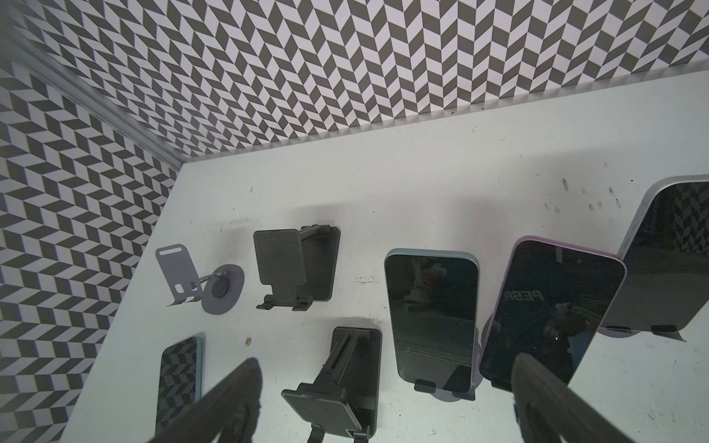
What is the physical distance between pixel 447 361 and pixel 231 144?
24.09 inches

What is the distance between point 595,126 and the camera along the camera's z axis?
0.372 metres

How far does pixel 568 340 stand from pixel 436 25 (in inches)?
15.64

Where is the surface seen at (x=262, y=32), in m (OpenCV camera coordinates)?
(-0.173, -0.280, 0.367)

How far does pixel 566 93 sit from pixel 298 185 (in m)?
0.498

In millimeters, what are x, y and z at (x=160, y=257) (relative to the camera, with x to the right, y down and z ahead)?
(-322, 34, 364)

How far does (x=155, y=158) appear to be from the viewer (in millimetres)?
619

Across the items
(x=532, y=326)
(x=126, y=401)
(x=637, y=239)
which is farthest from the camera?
(x=126, y=401)

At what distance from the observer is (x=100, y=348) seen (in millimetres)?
471

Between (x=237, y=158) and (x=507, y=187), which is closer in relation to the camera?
(x=507, y=187)

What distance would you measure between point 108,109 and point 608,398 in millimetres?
932

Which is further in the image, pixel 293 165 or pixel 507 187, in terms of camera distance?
pixel 293 165

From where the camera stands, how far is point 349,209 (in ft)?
1.421

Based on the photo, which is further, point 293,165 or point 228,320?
point 293,165

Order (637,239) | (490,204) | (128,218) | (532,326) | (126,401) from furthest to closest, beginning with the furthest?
1. (128,218)
2. (126,401)
3. (490,204)
4. (532,326)
5. (637,239)

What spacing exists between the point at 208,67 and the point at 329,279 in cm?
39.5

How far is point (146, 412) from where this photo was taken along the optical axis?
15.21 inches

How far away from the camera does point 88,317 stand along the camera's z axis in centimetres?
48.4

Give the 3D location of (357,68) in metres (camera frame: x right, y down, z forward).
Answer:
(-0.035, -0.257, 0.410)

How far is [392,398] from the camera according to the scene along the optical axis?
302 millimetres

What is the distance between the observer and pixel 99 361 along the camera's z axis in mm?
455

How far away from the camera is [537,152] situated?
1.243 ft

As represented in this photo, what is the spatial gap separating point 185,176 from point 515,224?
2.411ft
